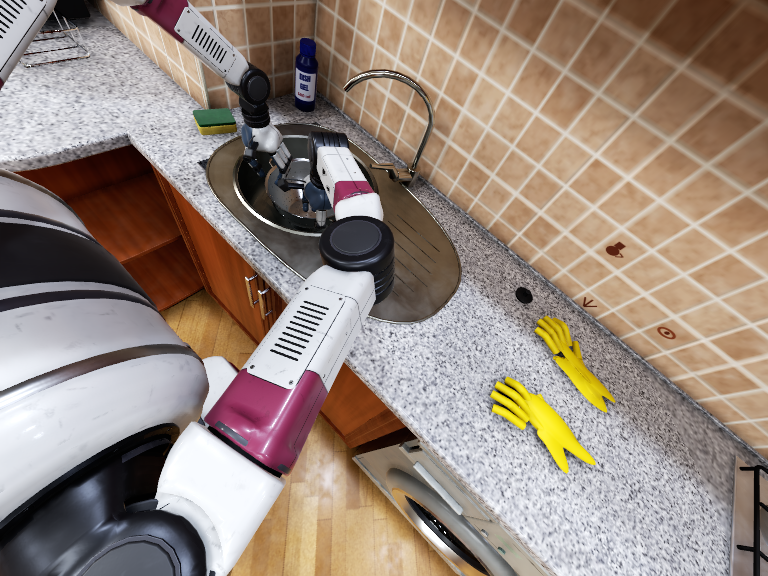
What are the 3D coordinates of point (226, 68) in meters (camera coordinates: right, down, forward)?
(-0.302, -0.420, 0.591)

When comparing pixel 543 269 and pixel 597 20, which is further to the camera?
pixel 543 269

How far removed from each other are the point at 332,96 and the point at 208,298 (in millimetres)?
1092

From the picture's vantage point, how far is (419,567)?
1208 mm

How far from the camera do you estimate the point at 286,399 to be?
0.27 metres

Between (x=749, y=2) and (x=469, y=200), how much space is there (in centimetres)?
57.0

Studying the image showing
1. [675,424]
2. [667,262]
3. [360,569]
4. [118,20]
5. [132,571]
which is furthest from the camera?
[360,569]

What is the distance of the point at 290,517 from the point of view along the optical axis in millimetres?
1181

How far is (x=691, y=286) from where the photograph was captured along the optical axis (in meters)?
0.68

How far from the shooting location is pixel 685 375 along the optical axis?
31.27 inches

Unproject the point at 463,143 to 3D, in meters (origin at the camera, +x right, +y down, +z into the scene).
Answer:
(0.216, -0.393, 0.838)

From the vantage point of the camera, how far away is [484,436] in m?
0.63

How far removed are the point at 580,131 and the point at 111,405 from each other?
0.86 meters

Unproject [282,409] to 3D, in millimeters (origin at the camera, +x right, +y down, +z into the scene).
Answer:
(-88, 105, 267)

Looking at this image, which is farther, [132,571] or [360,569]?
[360,569]

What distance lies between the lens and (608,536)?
0.59 metres

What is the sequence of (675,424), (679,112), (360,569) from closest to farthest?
(679,112)
(675,424)
(360,569)

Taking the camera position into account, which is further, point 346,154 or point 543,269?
point 543,269

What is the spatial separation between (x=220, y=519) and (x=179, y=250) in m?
1.58

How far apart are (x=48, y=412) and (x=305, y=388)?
0.16 meters

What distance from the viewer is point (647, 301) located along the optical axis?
2.479 ft

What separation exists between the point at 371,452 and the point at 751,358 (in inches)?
39.64

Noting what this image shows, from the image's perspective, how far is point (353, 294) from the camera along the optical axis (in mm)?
346
